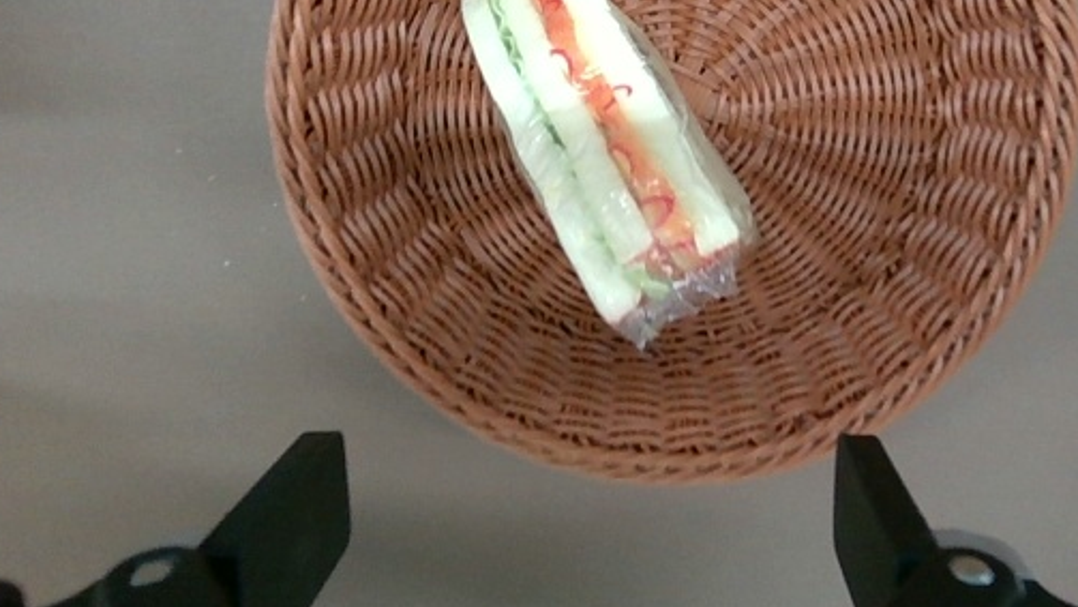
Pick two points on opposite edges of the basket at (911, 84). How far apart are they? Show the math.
Physical span ≈ 28.9 cm
Opposite edges: (276, 149), (1075, 6)
Apparent span = √((1075 − 276)² + (149 − 6)²) = 812 px
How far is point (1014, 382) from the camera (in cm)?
38.3
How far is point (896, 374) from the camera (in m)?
0.325
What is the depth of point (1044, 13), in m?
0.287
